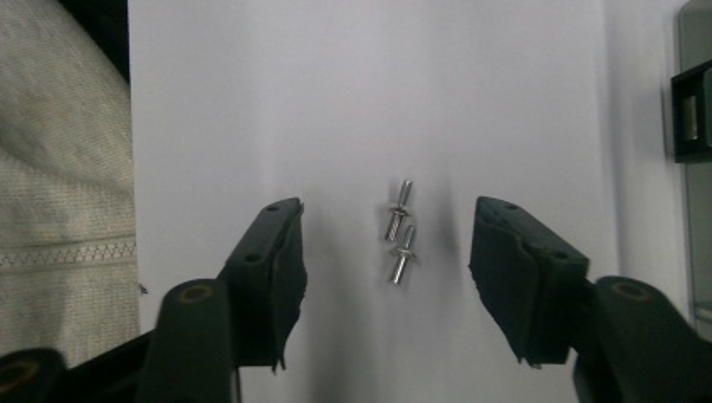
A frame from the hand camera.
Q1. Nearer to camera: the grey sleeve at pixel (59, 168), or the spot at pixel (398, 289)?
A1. spot at pixel (398, 289)

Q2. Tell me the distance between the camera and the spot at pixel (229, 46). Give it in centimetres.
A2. 11.6

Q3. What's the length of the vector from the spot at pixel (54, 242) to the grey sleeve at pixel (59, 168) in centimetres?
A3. 3.1

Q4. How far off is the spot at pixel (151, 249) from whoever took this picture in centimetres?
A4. 11.7

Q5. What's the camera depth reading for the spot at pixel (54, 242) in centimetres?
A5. 14.0

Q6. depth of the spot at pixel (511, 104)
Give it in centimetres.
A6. 11.7

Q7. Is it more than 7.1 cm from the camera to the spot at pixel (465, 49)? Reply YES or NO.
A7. YES

